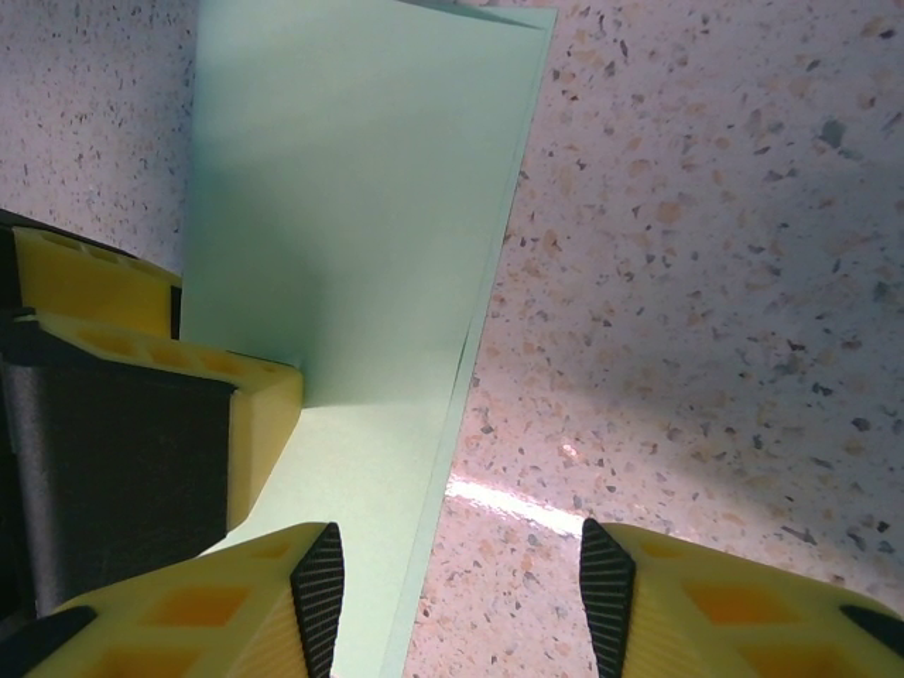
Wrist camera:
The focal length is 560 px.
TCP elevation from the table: 38 mm
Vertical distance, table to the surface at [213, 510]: 48 mm
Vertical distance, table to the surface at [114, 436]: 66 mm
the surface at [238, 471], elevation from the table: 43 mm
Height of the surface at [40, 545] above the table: 77 mm
